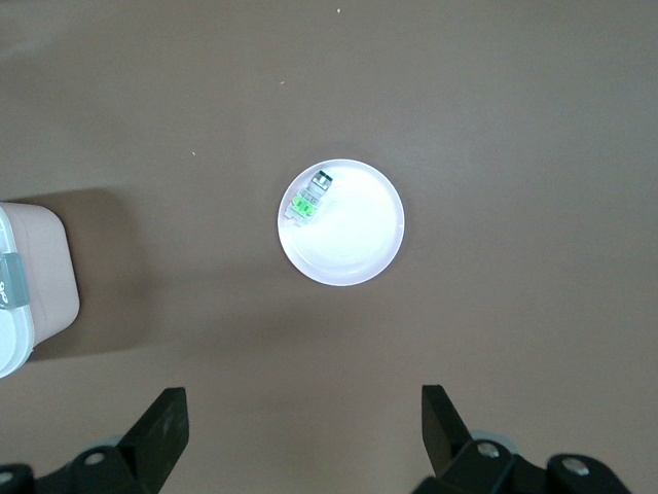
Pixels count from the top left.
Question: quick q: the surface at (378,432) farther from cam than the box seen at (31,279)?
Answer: Yes

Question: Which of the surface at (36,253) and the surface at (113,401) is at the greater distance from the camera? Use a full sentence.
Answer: Of the surface at (36,253) and the surface at (113,401), the one with the larger depth is the surface at (113,401).

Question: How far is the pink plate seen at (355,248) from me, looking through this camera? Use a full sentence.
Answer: The distance between the lens and the pink plate seen at (355,248) is 59.6 centimetres.

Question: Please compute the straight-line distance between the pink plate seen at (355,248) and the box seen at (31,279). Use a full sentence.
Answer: Measured point to point, the pink plate seen at (355,248) and the box seen at (31,279) are 43.0 centimetres apart.

